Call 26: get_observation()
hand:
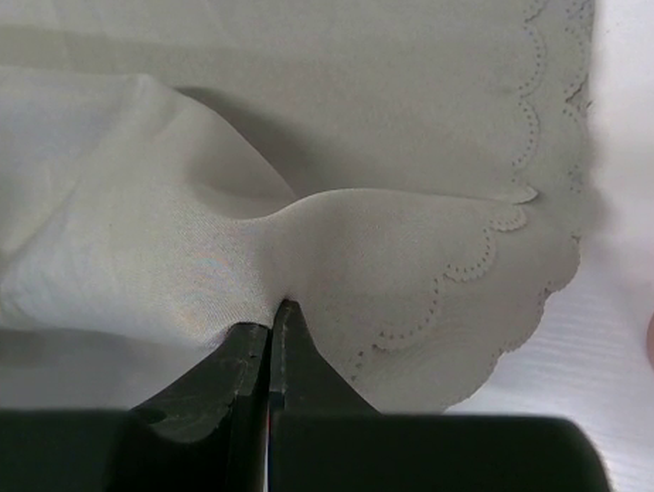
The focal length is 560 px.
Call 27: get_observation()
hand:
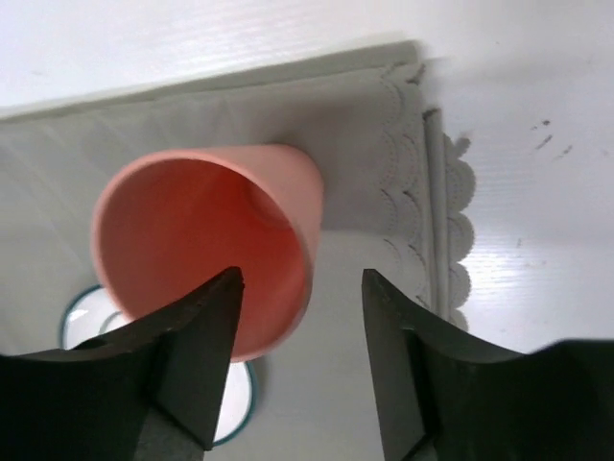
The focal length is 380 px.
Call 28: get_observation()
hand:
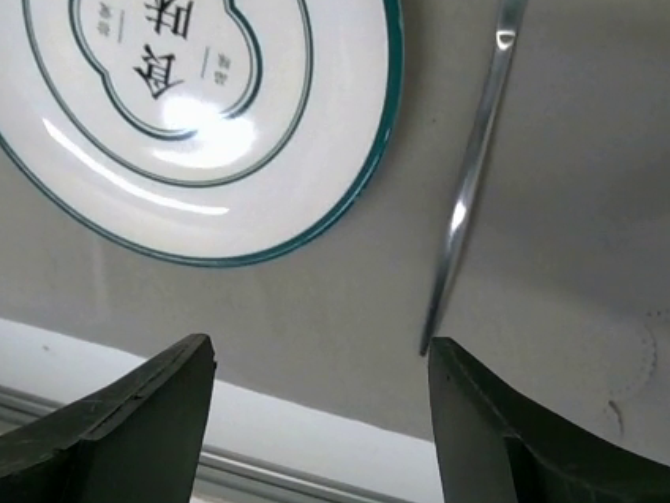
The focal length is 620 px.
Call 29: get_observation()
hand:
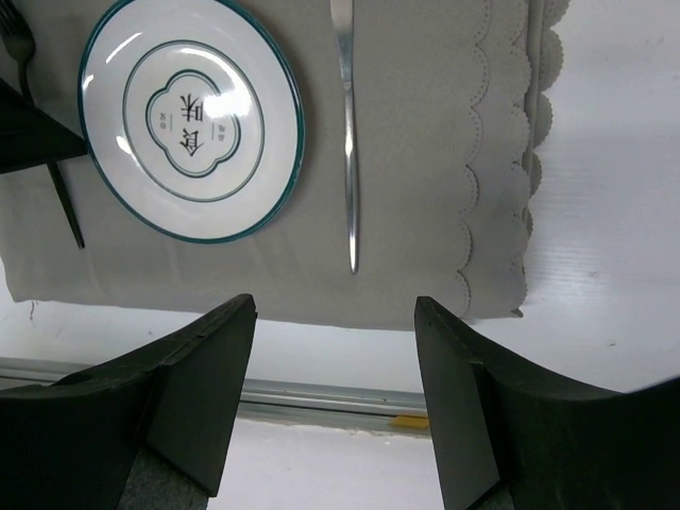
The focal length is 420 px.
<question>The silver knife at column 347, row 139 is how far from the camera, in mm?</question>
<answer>Roughly 295 millimeters.</answer>
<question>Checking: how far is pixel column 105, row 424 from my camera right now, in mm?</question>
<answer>Roughly 60 millimeters.</answer>
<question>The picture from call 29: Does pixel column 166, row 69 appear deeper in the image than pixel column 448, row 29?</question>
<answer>Yes.</answer>
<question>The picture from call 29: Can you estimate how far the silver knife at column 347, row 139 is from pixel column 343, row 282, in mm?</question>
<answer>Roughly 109 millimeters.</answer>
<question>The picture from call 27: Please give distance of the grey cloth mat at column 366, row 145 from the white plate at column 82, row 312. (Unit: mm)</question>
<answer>Roughly 273 millimeters.</answer>
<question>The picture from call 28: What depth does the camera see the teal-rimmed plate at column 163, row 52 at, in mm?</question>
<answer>Roughly 236 millimeters.</answer>
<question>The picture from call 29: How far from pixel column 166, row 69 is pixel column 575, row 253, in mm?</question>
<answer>Roughly 326 millimeters.</answer>
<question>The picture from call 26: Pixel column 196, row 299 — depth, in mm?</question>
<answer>Roughly 159 millimeters.</answer>
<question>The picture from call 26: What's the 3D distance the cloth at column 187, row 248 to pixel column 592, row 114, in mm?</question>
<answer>Roughly 196 millimeters.</answer>
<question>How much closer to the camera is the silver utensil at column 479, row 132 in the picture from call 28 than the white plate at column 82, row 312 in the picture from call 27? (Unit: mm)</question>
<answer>95 millimeters.</answer>
